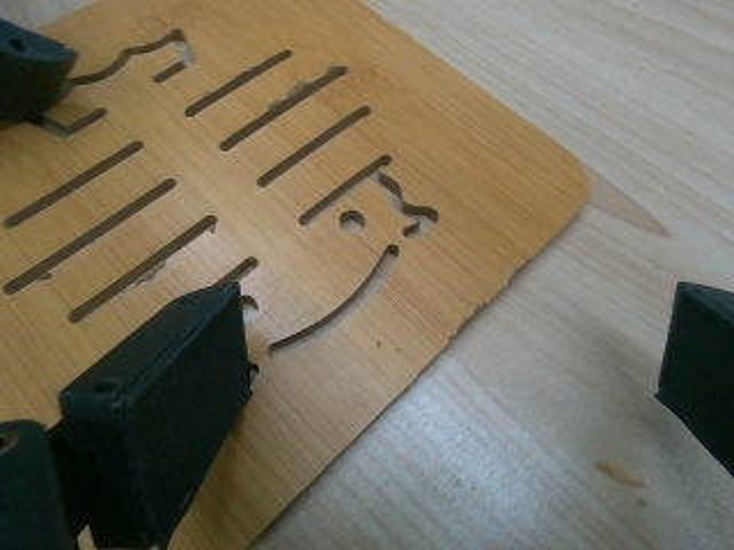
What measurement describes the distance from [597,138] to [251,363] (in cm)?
10.7

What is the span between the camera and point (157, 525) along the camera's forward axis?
6.3cm

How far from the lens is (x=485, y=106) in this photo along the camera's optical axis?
13.3 centimetres

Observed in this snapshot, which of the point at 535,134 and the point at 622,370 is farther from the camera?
the point at 535,134

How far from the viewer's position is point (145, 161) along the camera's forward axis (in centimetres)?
12.8

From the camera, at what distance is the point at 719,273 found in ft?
0.371

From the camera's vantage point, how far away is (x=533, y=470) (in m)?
0.096

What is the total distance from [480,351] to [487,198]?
3.8 cm

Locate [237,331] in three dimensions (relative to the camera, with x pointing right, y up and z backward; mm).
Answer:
(-21, -9, -84)

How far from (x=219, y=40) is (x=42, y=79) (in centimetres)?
4.6

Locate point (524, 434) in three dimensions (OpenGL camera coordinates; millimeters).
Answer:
(32, -33, -99)

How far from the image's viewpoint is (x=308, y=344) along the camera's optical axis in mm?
108

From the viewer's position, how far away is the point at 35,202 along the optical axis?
124mm

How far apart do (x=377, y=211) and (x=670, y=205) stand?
0.249ft

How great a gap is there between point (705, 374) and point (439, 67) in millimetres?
104

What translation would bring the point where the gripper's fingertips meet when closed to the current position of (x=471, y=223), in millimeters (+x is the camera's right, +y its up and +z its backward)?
(6, 19, -6)

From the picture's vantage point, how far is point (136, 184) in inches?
4.92

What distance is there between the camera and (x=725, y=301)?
2.87 inches

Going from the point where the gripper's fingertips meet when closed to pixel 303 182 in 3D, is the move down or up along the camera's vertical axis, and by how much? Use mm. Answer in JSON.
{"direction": "up", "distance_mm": 29}

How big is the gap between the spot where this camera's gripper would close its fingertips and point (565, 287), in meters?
0.028

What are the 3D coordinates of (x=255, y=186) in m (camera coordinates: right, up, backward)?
(-0.027, 0.022, -0.124)

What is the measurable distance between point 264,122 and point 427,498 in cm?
9.8

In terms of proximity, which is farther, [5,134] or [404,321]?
[5,134]

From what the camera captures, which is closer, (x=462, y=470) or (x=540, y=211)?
(x=462, y=470)

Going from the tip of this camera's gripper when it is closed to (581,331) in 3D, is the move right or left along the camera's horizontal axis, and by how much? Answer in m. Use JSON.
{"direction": "right", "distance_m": 0.029}
